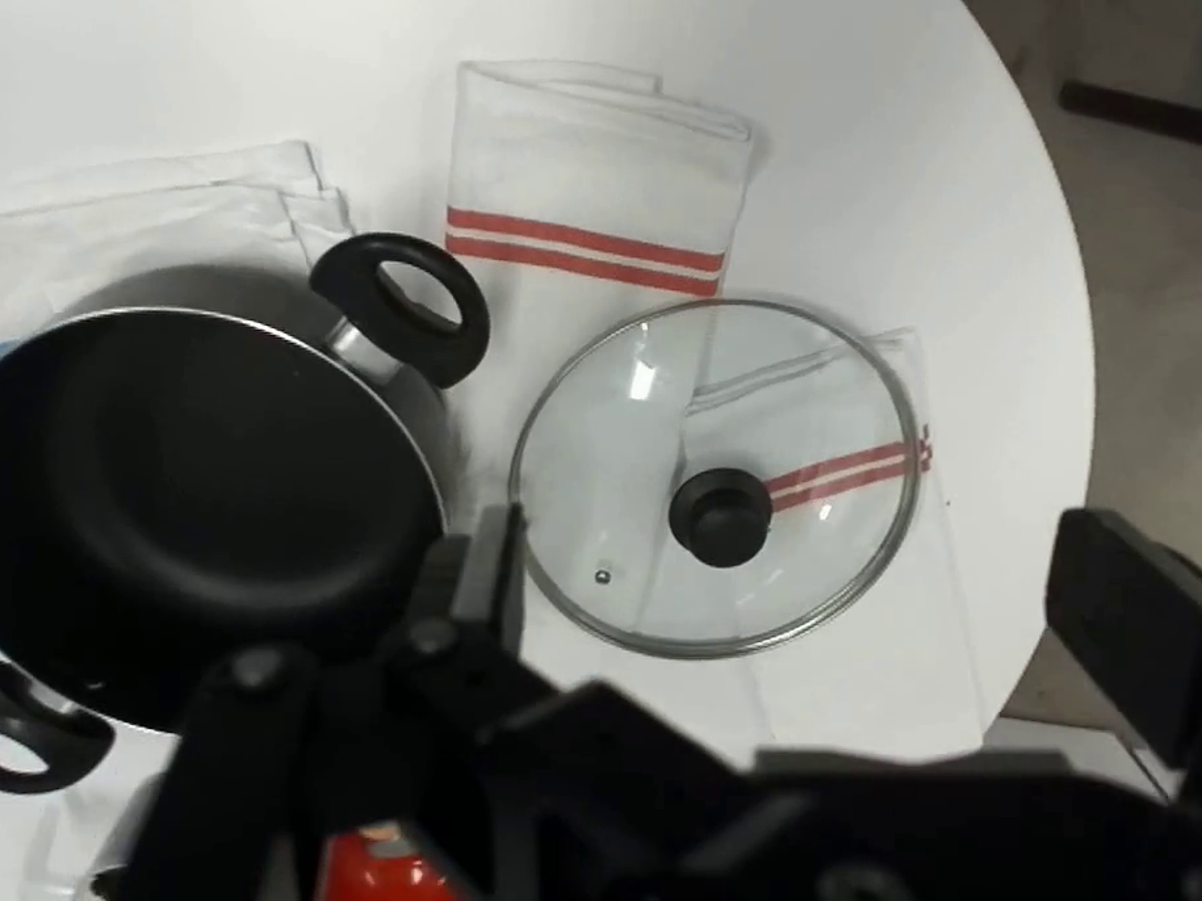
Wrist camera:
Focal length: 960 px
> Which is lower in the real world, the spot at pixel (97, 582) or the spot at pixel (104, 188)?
the spot at pixel (104, 188)
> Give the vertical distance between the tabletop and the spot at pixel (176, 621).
around 3.2 centimetres
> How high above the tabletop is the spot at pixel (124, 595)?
around 3.1 centimetres
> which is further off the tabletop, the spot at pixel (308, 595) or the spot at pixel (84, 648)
the spot at pixel (84, 648)
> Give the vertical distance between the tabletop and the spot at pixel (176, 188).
around 0.0 centimetres
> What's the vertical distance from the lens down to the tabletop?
around 51.3 centimetres
